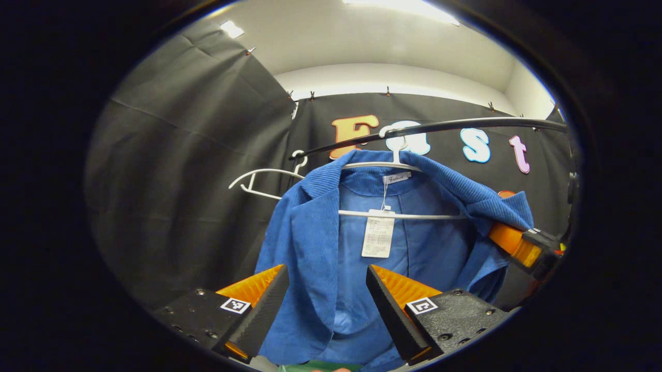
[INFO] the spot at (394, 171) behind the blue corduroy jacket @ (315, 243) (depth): 72mm
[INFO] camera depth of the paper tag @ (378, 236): 255mm
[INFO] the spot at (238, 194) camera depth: 728mm
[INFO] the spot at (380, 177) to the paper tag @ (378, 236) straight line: 117mm
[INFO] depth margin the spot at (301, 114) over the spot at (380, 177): 780mm
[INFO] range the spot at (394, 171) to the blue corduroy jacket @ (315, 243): 193mm
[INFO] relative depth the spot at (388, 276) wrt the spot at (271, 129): -789mm
